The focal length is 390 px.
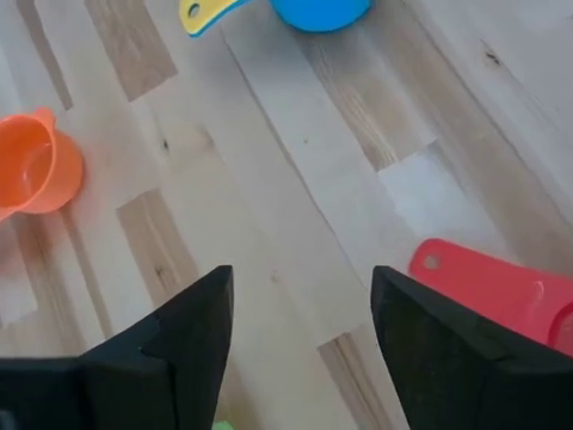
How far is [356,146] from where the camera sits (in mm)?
264

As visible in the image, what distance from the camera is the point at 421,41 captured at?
0.271m

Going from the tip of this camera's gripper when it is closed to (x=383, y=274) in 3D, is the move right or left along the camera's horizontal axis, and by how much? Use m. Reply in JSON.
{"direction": "right", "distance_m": 0.020}

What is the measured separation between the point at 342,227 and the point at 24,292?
245 millimetres

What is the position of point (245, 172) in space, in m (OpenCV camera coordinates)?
(-0.029, -0.030, 0.274)

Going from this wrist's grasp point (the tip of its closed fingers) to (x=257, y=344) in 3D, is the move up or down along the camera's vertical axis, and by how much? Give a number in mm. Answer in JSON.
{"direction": "down", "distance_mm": 65}

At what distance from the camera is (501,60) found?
259 millimetres

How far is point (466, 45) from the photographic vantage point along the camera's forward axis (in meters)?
0.265

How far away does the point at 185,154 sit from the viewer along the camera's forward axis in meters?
0.284

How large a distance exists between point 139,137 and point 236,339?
168 millimetres

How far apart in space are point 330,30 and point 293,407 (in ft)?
0.843

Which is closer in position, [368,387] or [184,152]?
[368,387]

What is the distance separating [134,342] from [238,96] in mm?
249

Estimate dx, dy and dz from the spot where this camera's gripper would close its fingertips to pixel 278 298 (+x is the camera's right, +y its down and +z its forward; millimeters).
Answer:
(-10, 35, 145)

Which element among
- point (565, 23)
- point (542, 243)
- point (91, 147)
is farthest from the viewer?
point (91, 147)

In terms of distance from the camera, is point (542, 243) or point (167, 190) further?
point (167, 190)

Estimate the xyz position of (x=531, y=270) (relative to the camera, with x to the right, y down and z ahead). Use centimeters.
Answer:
(13.1, 3.0, 21.2)

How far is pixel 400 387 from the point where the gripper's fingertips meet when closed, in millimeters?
36

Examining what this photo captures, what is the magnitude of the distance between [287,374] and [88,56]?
0.297 meters

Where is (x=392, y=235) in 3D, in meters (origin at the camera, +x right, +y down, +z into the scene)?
(0.067, 0.013, 0.250)

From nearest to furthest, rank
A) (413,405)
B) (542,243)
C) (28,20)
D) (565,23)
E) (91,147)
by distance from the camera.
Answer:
(413,405), (542,243), (565,23), (91,147), (28,20)

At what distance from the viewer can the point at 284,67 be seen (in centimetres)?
28.4

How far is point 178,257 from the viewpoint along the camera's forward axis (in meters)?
0.270

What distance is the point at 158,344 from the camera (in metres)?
0.062

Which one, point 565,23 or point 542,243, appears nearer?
point 542,243

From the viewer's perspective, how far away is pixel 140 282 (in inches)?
10.69

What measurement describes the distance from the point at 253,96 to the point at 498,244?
0.624ft
